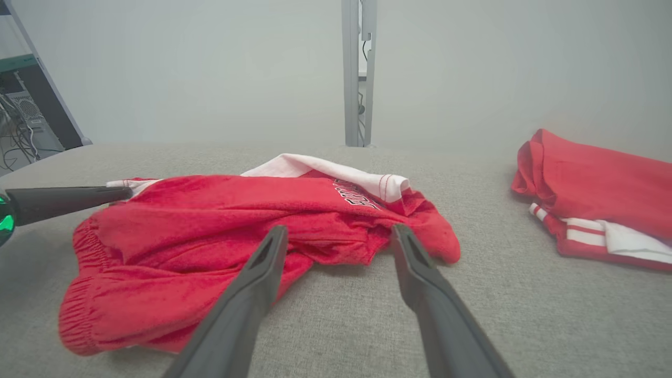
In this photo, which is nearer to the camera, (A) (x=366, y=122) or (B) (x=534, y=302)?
(B) (x=534, y=302)

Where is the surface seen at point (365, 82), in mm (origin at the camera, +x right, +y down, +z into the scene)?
(72, -315, 631)

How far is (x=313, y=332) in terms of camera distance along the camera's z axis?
0.511ft

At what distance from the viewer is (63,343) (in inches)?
4.76

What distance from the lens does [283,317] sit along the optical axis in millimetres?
163

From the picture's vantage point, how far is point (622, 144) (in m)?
0.57

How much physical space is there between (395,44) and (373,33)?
54 millimetres

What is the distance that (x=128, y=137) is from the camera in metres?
0.85

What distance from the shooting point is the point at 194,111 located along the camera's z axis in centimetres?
75.2

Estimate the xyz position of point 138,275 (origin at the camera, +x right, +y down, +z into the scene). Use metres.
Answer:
(-0.118, 0.039, 0.153)

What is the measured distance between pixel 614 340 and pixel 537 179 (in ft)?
0.51

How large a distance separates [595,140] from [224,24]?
0.92m

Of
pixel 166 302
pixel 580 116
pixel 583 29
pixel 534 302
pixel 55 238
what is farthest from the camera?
pixel 580 116

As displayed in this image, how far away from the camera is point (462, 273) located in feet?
0.60

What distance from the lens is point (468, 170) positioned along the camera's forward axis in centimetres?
32.4

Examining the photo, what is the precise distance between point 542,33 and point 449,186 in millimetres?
486

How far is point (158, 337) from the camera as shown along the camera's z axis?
0.449ft

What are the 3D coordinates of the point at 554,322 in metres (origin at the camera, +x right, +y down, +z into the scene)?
(0.134, 0.068, 0.154)

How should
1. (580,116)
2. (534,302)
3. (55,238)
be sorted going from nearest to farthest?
(534,302) → (55,238) → (580,116)

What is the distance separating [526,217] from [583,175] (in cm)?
7.0

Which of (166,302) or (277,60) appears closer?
(166,302)

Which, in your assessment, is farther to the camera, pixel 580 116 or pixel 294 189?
pixel 580 116

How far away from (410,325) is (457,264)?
64mm
